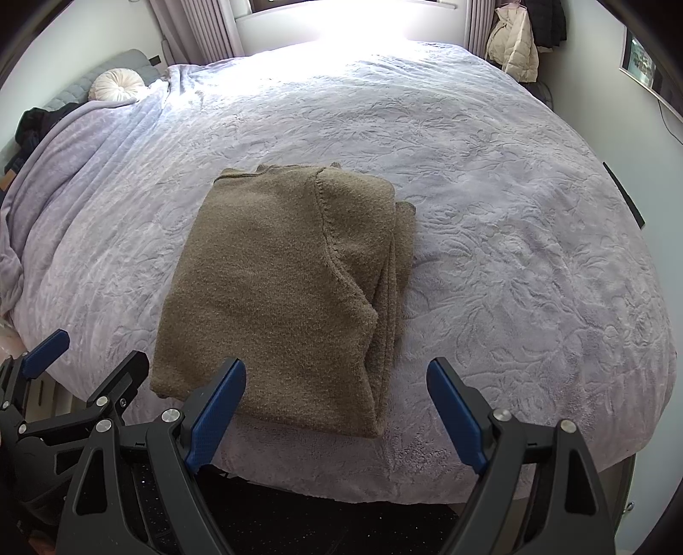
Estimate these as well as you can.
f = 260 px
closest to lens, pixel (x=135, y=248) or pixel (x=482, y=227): Pixel (x=482, y=227)
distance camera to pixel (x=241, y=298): 21.0 centimeters
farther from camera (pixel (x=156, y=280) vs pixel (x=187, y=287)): Pixel (x=156, y=280)
